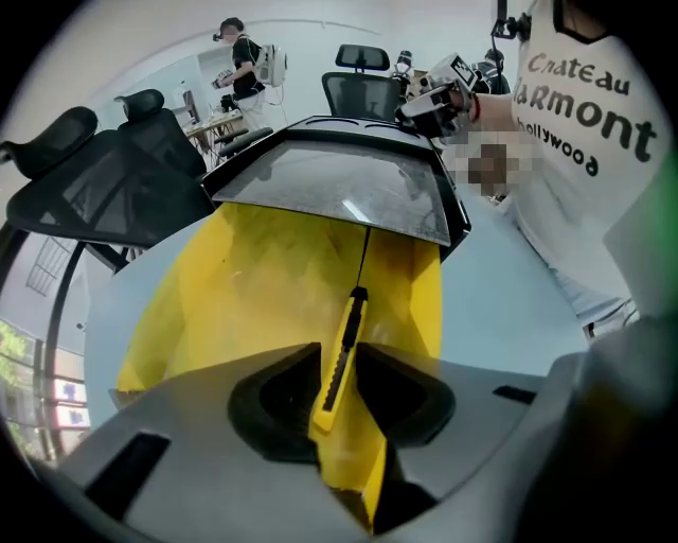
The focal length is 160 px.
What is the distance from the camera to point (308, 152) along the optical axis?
0.459ft

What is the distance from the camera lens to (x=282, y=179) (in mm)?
128

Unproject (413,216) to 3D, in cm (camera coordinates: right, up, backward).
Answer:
(5.3, 3.7, -10.5)

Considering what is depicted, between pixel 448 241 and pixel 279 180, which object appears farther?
pixel 279 180

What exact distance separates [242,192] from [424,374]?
17.1 centimetres

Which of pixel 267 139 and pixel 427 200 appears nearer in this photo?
pixel 427 200

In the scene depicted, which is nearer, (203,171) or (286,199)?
(286,199)

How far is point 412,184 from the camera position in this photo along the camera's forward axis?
0.120m

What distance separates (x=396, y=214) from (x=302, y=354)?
10.7 centimetres

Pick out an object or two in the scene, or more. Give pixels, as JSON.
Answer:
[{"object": "person", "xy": [243, 64]}]

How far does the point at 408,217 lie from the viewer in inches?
4.11

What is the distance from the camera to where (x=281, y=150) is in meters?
0.155

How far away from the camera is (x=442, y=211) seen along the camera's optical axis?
109 millimetres

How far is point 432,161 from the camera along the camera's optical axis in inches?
5.39

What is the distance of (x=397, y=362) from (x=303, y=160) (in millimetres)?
174

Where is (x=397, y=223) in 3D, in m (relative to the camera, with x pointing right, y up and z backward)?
(0.039, 0.031, -0.102)

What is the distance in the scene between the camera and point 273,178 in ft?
0.402

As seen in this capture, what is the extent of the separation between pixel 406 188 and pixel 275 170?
11.9 centimetres
